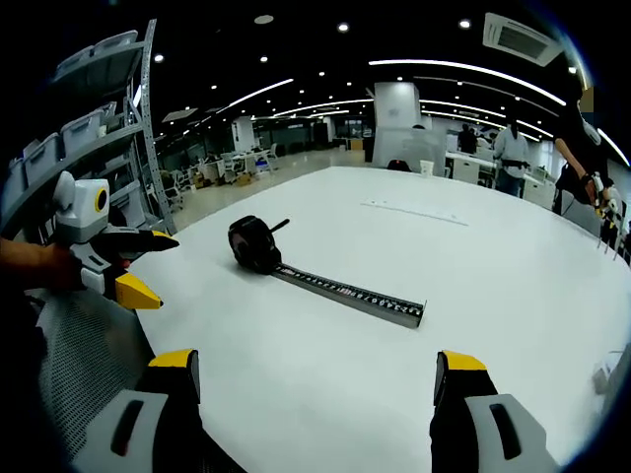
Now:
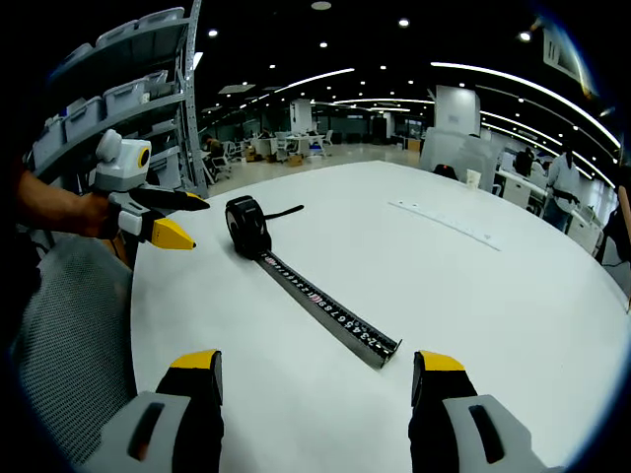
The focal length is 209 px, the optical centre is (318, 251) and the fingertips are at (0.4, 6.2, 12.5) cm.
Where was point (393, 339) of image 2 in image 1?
[419, 303]
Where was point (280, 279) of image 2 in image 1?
[305, 285]
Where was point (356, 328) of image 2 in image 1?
[388, 304]
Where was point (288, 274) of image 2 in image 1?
[310, 279]
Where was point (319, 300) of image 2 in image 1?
[349, 291]
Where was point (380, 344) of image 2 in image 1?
[411, 308]
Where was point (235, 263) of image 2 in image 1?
[249, 281]
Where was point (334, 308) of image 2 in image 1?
[365, 294]
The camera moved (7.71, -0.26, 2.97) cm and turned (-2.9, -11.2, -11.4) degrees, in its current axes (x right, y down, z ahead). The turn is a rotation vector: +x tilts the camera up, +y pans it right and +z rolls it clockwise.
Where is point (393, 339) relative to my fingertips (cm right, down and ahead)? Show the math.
Same point in image 1: (419, 303)
Lens distortion: too large to triangulate
Estimated depth ≈ 18.3 cm
Right of the camera ≈ 7.4 cm
Down from the camera ≈ 8.6 cm
Offset = (right, down, depth) − fingertips = (7.4, 8.6, 18.3) − (0.4, 6.2, 12.5) = (7.0, 2.4, 5.8) cm
Between the fingers? no
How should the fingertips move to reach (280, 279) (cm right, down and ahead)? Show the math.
Same point in image 1: (305, 285)
Lens distortion: small
Corrected for the turn = (305, 285) rotated by (2.9, 11.2, 11.4) degrees = (340, 275)
Disparity in x = 340 − 280 = 60 px
Pixels from centre = 340 − 318 = 22 px
Depth = (focal length × move right − pixels from centre × move ahead) ÷ disparity = (209 × 7.71 − 22 × 2.97) ÷ 60 = (1611.39 − 65.34) ÷ 60 = 1546.05 ÷ 60 = 25.8 cm
Right of the camera = (x − centre x) × depth ÷ focal length = (280 − 318) × 25.8 ÷ 209 = -4.7 cm
Down from the camera = (y − centre y) × depth ÷ focal length = (279 − 251) × 25.8 ÷ 209 = 3.5 cm
Offset = (right, down, depth) − fingertips = (-4.7, 3.5, 25.8) − (0.4, 6.2, 12.5) = (-5.1, -2.7, 13.3) cm
Between the fingers? no
